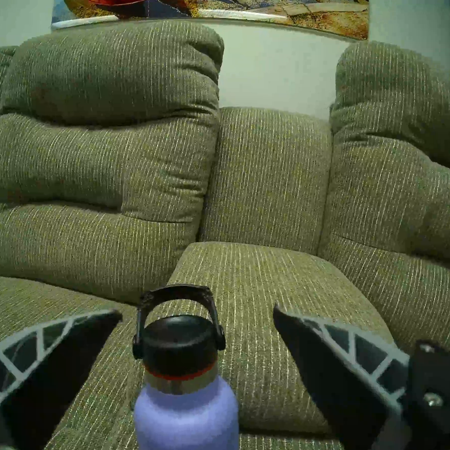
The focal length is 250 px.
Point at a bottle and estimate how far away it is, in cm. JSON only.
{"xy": [185, 407], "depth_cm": 13.9}
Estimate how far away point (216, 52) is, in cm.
53.2
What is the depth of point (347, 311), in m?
0.295
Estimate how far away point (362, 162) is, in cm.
46.9
